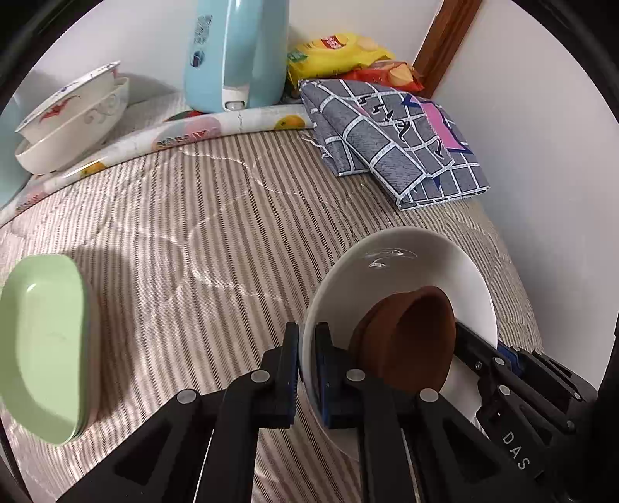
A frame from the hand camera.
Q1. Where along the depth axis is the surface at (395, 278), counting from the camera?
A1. Roughly 0.129 m.

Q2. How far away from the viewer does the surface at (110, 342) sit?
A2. Around 0.129 m.

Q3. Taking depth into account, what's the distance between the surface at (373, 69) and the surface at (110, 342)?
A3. roughly 0.469 m

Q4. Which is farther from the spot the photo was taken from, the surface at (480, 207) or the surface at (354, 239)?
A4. It would be the surface at (480, 207).

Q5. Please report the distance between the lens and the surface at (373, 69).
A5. Around 0.264 m.

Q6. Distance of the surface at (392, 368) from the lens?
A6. Its depth is about 0.117 m.

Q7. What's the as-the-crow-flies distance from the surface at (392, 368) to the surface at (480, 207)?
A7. ~0.347 m

